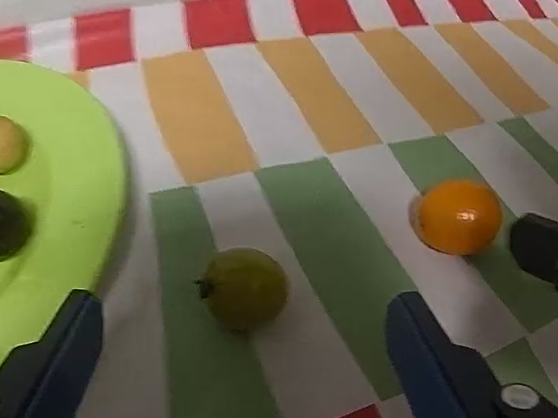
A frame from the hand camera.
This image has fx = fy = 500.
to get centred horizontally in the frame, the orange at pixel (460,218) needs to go left.
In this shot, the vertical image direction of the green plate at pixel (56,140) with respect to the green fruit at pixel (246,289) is up.
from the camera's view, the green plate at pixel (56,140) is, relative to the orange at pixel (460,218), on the left.
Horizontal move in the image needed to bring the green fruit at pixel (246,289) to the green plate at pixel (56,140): left.
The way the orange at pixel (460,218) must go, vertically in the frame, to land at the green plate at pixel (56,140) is up.
